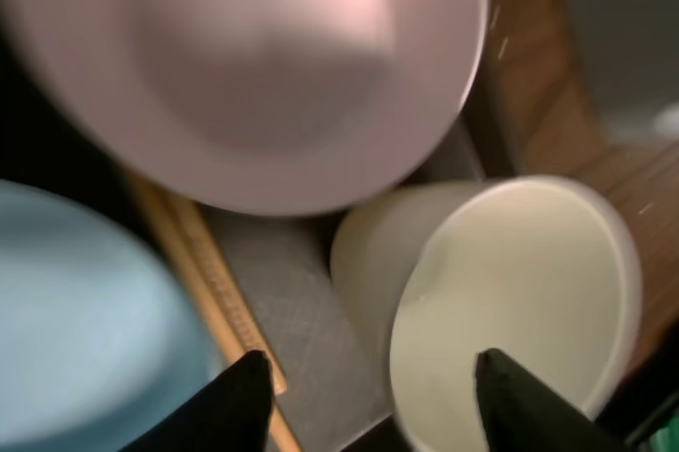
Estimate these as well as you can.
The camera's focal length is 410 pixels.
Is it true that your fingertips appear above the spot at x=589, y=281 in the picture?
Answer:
no
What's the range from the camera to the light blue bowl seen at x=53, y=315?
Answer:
13.8 centimeters
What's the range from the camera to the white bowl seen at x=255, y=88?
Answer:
14.9 centimeters
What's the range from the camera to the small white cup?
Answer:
14.7 centimeters
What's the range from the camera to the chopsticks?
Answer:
15.4 centimeters
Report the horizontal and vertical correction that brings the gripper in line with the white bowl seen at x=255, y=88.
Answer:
left by 4.1 centimeters / up by 5.2 centimeters
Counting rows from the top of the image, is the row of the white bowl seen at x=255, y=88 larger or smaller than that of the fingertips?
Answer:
smaller
